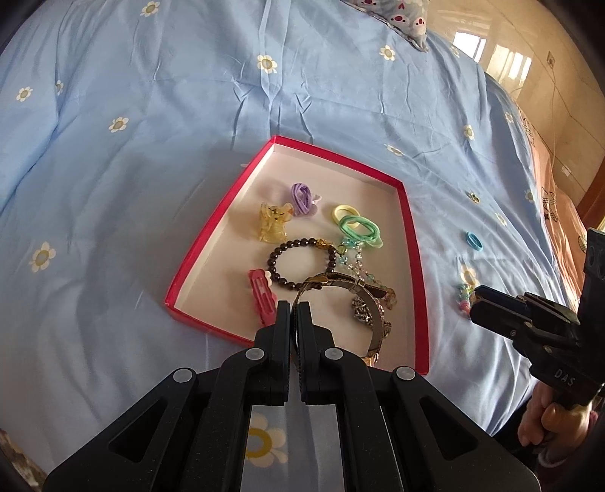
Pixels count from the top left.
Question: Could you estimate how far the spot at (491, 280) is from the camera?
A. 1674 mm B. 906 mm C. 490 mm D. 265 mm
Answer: D.

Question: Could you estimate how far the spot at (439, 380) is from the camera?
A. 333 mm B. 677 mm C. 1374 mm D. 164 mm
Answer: D.

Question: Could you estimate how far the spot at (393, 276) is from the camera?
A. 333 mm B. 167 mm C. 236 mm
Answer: C.

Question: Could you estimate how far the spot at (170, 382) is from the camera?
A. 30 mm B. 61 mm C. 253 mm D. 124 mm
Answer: B.

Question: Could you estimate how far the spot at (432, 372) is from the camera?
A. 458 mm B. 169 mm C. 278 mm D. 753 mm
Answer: B.

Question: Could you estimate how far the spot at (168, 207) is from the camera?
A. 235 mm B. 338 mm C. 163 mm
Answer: A.

